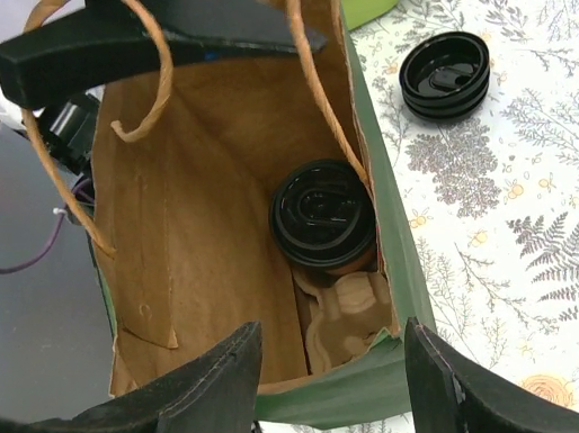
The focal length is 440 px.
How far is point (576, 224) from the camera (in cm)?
39.8
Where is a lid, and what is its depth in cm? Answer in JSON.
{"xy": [445, 70], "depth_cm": 46.3}
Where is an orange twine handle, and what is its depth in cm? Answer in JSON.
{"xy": [154, 33], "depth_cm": 16.2}
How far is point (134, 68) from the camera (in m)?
0.170
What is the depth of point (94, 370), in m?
0.495
